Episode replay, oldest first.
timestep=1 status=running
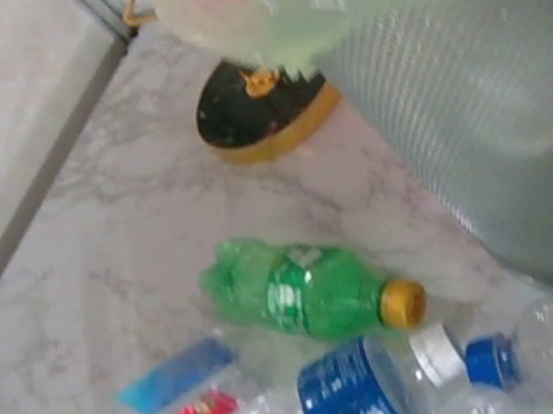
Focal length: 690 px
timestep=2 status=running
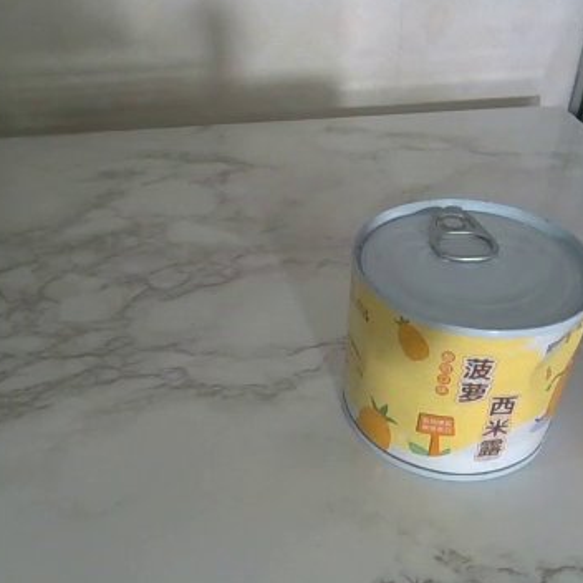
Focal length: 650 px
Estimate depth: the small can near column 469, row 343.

178 millimetres or so.

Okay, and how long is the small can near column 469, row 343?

Roughly 95 millimetres at its longest.

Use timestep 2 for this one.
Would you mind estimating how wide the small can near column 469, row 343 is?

Probably around 68 millimetres.

